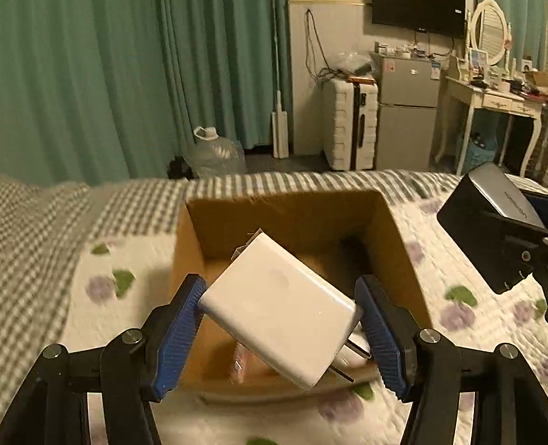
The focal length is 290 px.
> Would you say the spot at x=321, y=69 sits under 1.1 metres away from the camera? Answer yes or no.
no
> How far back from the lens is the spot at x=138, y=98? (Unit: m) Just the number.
1.52
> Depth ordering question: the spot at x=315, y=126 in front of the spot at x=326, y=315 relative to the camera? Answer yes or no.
no
